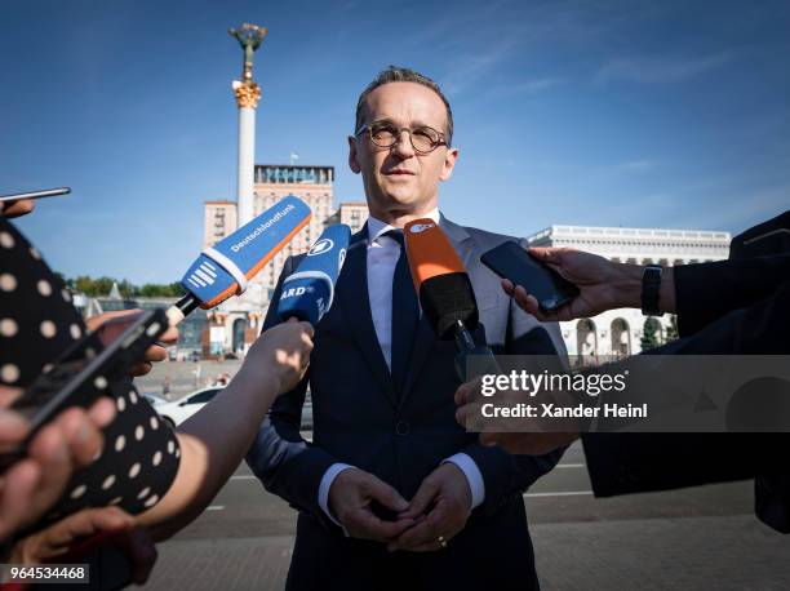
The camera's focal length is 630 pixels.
Is the eyeglasses located at (394, 132) at a shallower depth than the black smartphone located at (529, 275)? Reply YES or NO. Answer: NO.
Is the blue microphone windscreen located at (244, 253) at a shallower depth than the black microphone located at (445, 293)? Reply YES or NO. Answer: NO.
Is pixel (52, 407) at a shallower depth than pixel (424, 254)? Reply YES or NO. Answer: YES.
Quick one: depth of pixel (115, 457)? Answer: Close to 48.2 centimeters.
Tell me the distance from the viewpoint to pixel (4, 239). Answer: About 45.6 centimeters.
